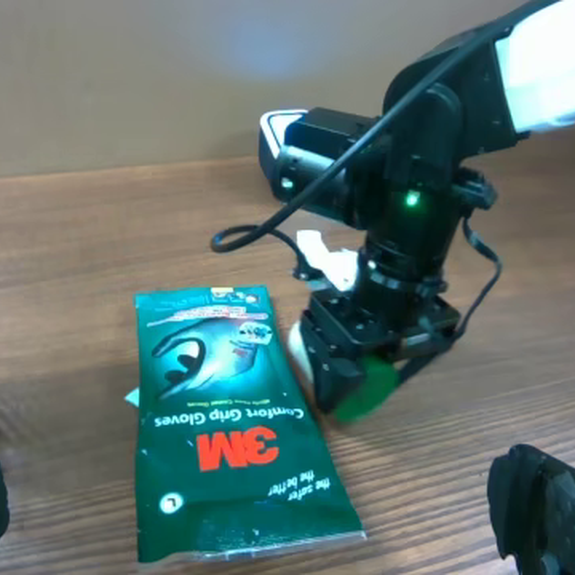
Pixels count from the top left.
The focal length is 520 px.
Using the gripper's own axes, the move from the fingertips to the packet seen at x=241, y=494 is 9 millimetres to the left, 194 millimetres down and 172 millimetres forward.
